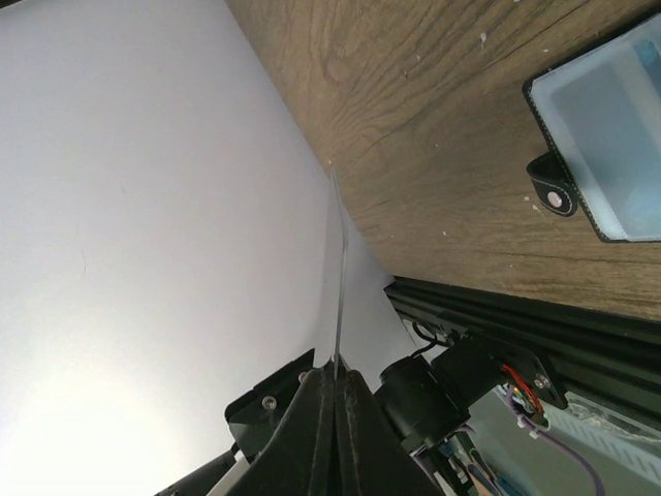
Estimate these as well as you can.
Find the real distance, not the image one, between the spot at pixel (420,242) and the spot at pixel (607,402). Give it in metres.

It comes to 0.238 metres.

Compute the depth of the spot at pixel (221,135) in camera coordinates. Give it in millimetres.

It's 691 millimetres away.

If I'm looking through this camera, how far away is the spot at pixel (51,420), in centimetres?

Estimated at 63.6 centimetres.

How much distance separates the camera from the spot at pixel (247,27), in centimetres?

The camera is 61.0 centimetres from the spot at pixel (247,27).

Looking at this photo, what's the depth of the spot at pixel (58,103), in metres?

Roughly 0.638 metres.

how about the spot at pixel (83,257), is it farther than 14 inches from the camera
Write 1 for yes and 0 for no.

1

